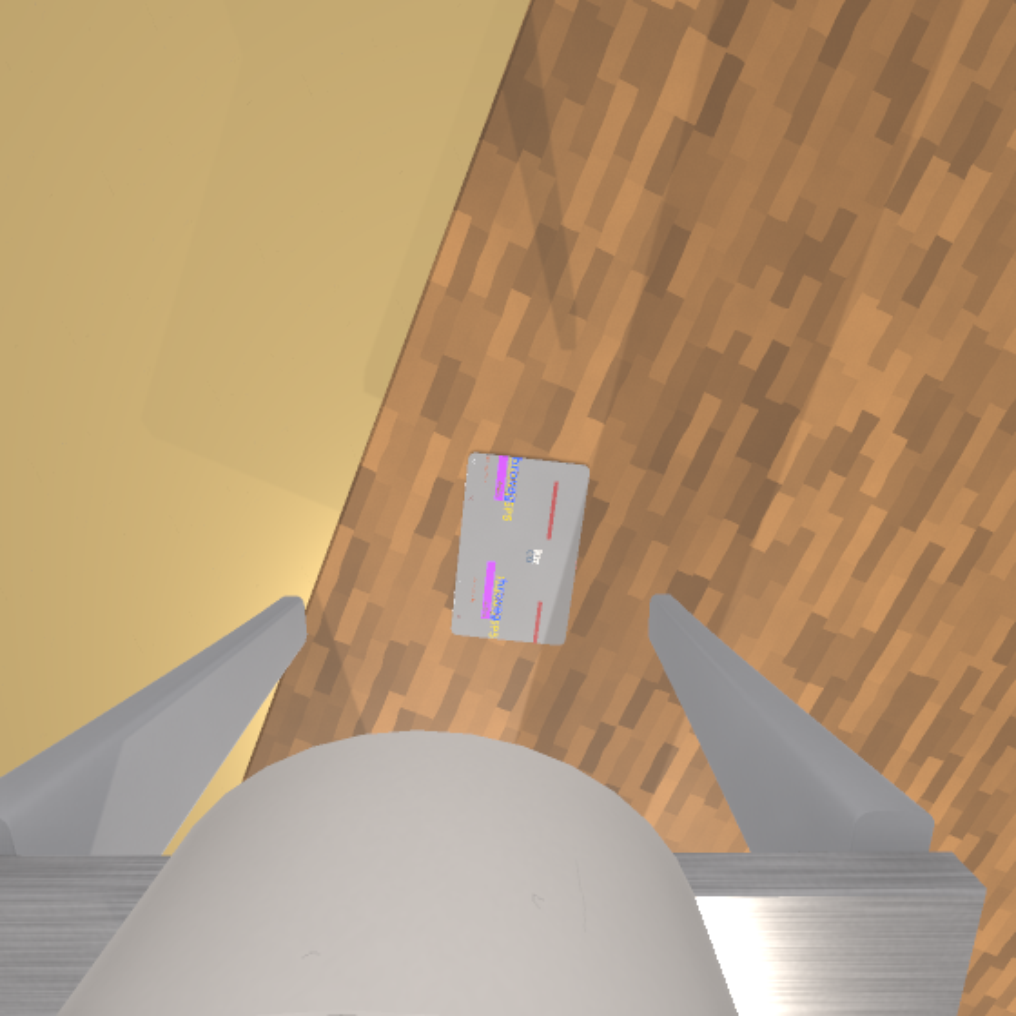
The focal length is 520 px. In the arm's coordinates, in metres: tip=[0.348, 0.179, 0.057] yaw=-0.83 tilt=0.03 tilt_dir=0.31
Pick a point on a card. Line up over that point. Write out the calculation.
Card: at (517, 548)
Spot straight below the gripper: (485, 549)
Gap right in the image ≈ 0.015 m
Gap up in the image ≈ 0.000 m
Image right, in the arm's axes = (cos(yaw), sin(yaw)) = (cos(-0.83), sin(-0.83)) = (0.675, -0.738)
Image up, in the arm's axes = (-sin(yaw), cos(yaw)) = (0.738, 0.675)
Move = gap right × image right + gap up × image up = 0.015 × (0.675, -0.738) + 0.000 × (0.738, 0.675) = (0.010, -0.011) m
New position = tip + move = (0.348, 0.179) + (0.010, -0.011) = (0.358, 0.168) m
Length of the move = √(0.010² + (-0.011)²) = 0.015 m
Lined up before the move (within 0.02 m)? 0.015 < 0.02, so yes
